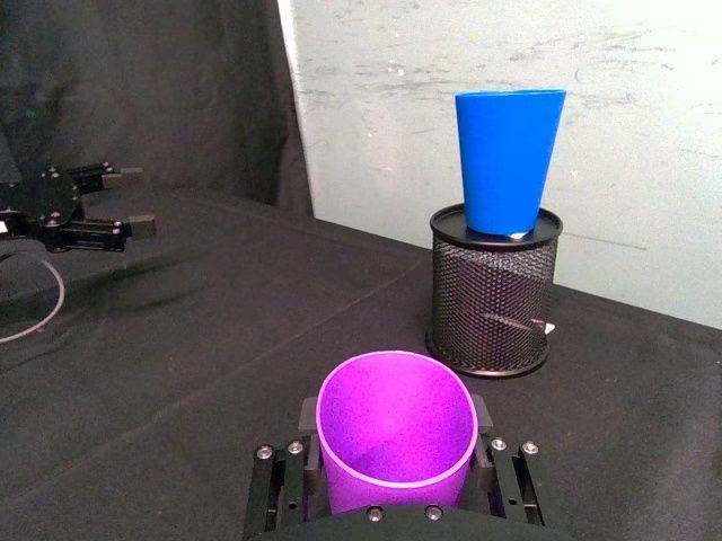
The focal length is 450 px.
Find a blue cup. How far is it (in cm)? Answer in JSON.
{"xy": [508, 129], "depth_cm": 24.4}
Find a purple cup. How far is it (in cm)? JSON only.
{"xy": [395, 411], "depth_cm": 16.8}
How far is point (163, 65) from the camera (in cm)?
80.9
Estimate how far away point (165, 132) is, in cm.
84.5
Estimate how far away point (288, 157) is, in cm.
105.4
